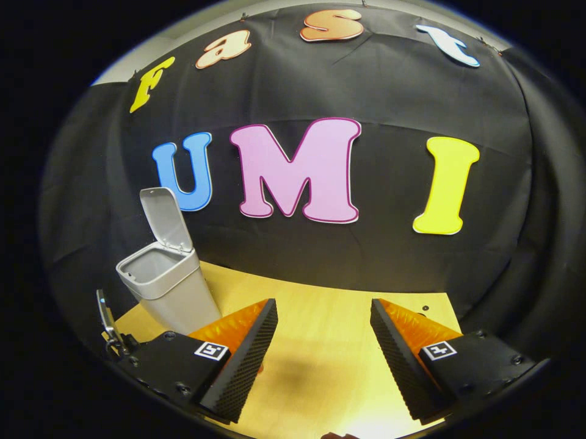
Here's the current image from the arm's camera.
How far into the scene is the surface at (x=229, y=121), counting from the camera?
0.571m.

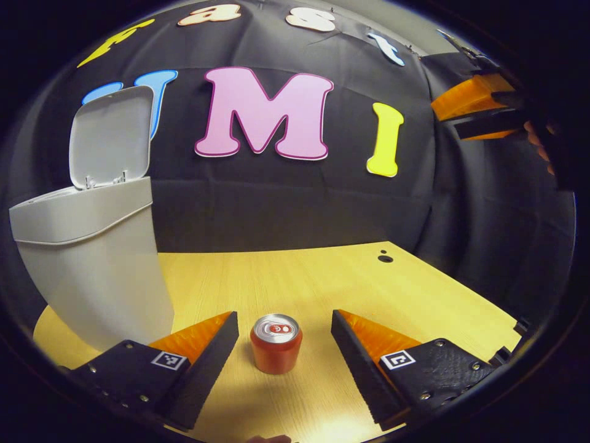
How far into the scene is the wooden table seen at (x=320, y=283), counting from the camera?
0.477m.

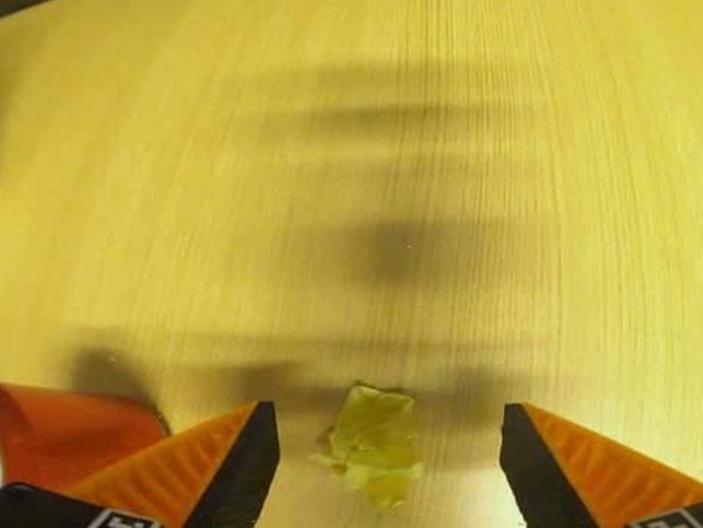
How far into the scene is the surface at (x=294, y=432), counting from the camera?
0.217m.

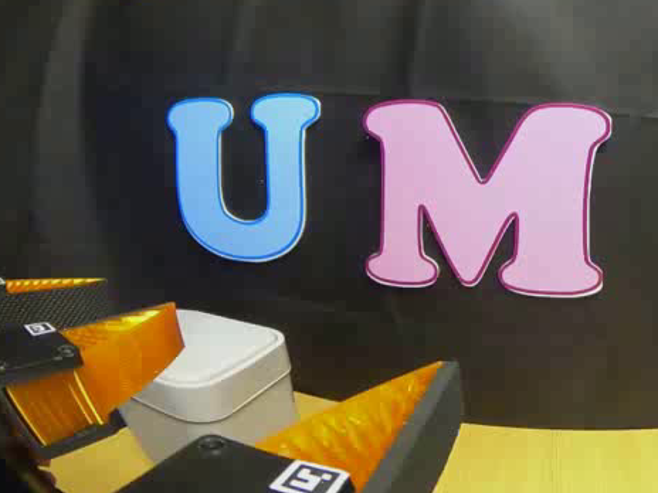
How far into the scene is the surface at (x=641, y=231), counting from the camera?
0.560m.

